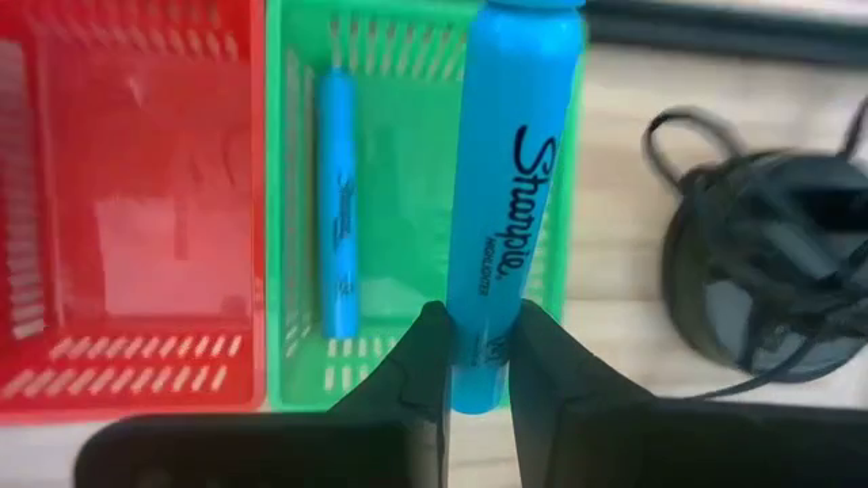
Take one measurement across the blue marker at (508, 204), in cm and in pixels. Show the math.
Physical size ≈ 1.6 cm
Edge pixels: (455, 199), (545, 209)
Size in the image = √((545 − 455)² + (209 − 199)²) = 91 px
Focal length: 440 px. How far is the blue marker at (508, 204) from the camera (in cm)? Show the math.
Distance = focal length × physical size ÷ size in the image = 440 × 1.6 ÷ 91 = 7.7 cm
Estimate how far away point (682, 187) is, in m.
0.23
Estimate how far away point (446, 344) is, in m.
0.08
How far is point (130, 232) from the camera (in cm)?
19.6
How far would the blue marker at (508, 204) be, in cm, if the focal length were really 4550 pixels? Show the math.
Distance = focal length × physical size ÷ size in the image = 4550 × 1.6 ÷ 91 = 80.0 cm
